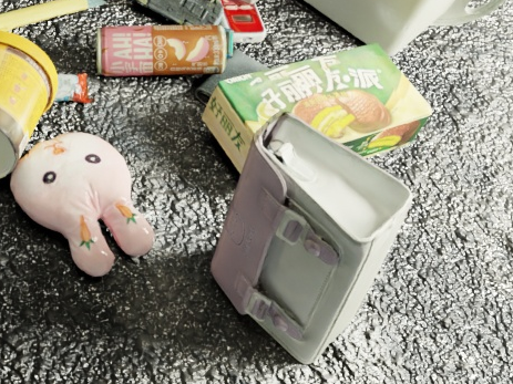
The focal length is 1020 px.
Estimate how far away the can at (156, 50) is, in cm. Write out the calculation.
Edges: (97, 52), (229, 49)
True span: about 15.2 cm
Span in pixels = sqrt((229 - 97)^2 + (52 - 49)^2) = 132 px
Depth = focal length * true span / span in pixels = 1020 * 15.2 / 132 = 117.5 cm
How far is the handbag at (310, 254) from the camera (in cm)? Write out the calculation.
Edges: (350, 149), (250, 318)
True span: about 17.8 cm
Span in pixels = sqrt((350 - 250)^2 + (318 - 149)^2) = 196 px
Depth = focal length * true span / span in pixels = 1020 * 17.8 / 196 = 92.6 cm
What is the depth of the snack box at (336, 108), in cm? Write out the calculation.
Edges: (214, 138), (414, 88)
True span: about 23.0 cm
Span in pixels = sqrt((414 - 214)^2 + (138 - 88)^2) = 206 px
Depth = focal length * true span / span in pixels = 1020 * 23.0 / 206 = 113.9 cm
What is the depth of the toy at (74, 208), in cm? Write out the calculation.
Edges: (36, 144), (143, 255)
True span: about 15.4 cm
Span in pixels = sqrt((143 - 36)^2 + (255 - 144)^2) = 154 px
Depth = focal length * true span / span in pixels = 1020 * 15.4 / 154 = 102.0 cm
